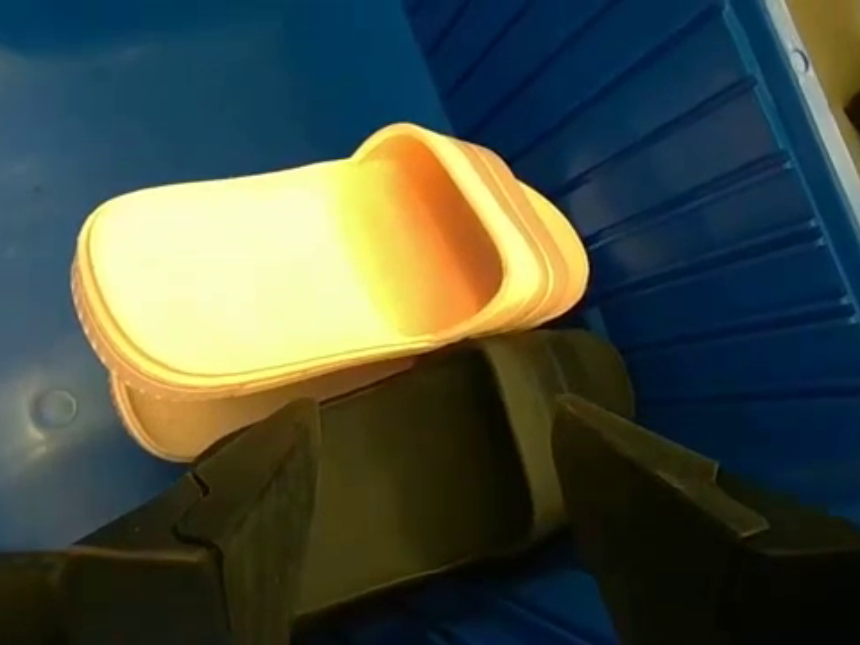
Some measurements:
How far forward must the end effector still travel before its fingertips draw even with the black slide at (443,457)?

120 mm

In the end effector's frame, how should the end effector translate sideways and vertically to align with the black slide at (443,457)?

9 mm to the right; 87 mm down

